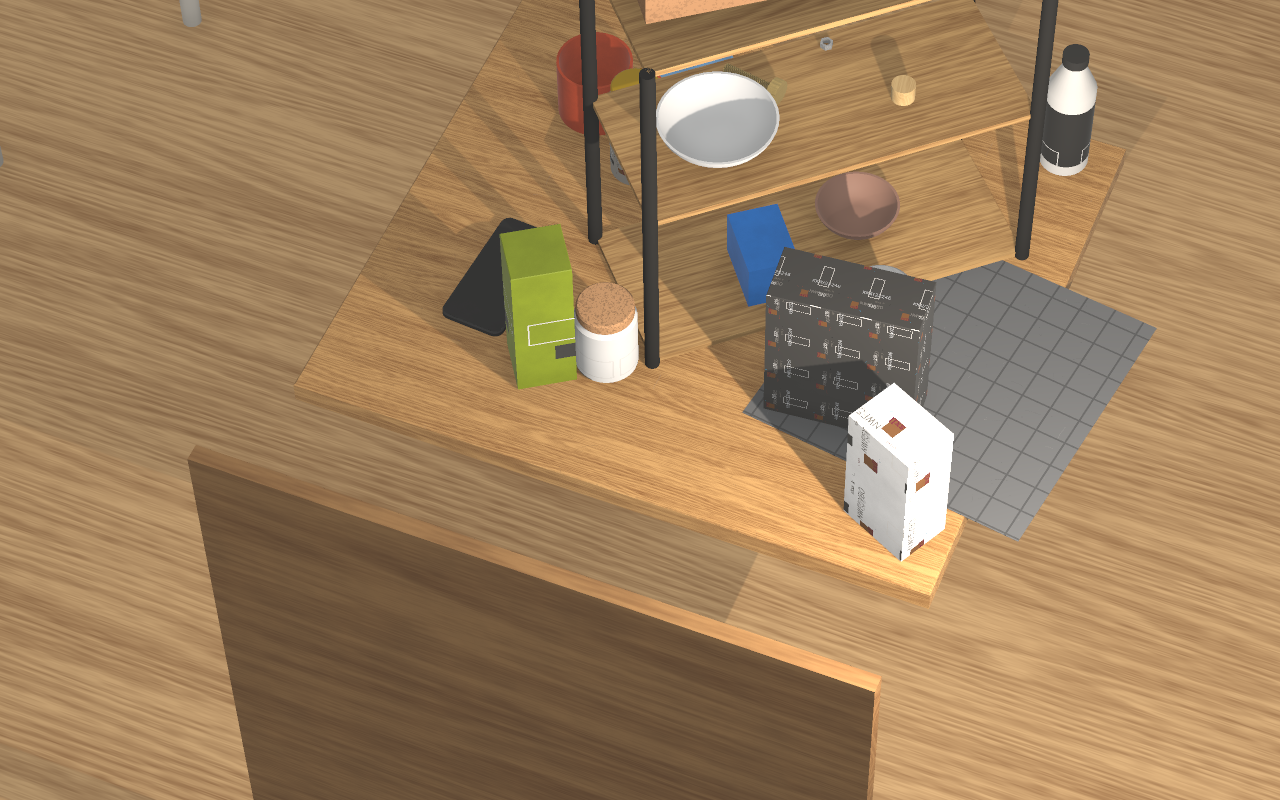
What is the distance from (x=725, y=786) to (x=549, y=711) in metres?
0.206

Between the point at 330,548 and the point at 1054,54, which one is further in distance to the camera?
the point at 1054,54

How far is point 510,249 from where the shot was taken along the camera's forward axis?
3.804 metres

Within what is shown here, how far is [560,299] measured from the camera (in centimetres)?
382.2

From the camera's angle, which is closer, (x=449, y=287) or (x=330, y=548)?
(x=330, y=548)

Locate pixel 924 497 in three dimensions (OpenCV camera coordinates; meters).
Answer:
(0.297, 0.102, 3.723)

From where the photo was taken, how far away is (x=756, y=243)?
396.4 centimetres

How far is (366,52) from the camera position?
5.235 meters

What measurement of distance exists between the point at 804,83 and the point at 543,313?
38.0cm

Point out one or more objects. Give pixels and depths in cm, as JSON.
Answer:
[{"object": "bowl", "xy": [717, 119], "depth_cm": 384.1}, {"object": "jar", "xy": [606, 332], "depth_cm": 386.2}]

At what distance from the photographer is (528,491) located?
4.755 metres

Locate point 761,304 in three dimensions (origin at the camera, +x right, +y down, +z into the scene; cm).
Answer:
(13.6, -10.7, 399.0)

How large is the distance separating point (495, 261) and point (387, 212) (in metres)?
1.042

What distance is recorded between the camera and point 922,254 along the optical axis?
4030mm

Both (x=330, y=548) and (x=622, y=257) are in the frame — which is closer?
(x=330, y=548)

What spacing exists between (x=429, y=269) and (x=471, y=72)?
3.995 ft

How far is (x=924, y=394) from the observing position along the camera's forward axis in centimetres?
389.4

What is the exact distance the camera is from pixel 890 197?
4.055 meters
